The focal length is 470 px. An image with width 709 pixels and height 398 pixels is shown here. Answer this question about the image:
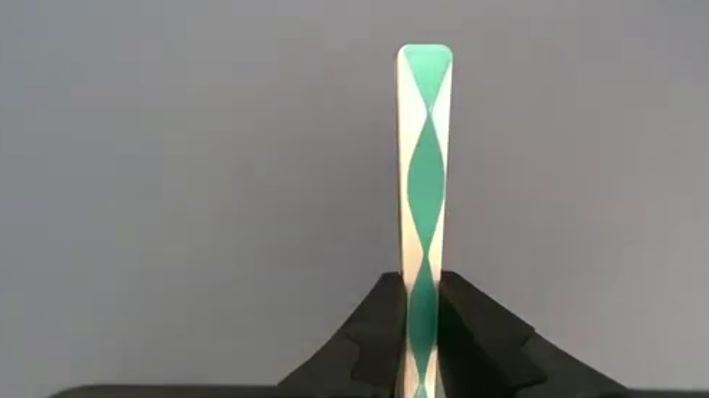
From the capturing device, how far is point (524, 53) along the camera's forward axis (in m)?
0.127

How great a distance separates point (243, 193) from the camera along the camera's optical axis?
122 millimetres

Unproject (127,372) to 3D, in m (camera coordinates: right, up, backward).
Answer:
(-0.059, -0.045, -0.122)

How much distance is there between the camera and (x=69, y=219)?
0.389 ft

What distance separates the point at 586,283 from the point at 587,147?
4.0 cm

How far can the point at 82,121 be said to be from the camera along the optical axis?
11.8 cm

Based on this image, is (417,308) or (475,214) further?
(475,214)

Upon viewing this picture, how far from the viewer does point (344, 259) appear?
0.126 meters

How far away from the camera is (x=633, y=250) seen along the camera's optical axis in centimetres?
13.3

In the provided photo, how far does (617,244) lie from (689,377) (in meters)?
0.050

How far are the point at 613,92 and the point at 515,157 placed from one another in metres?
0.035

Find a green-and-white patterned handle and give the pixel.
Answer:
(423,163)

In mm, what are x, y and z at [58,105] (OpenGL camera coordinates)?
(-72, 23, -117)

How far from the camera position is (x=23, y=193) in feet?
0.385

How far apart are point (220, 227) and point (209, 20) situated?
52 mm

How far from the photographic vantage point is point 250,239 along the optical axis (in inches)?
4.85

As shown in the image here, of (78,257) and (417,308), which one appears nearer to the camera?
(417,308)
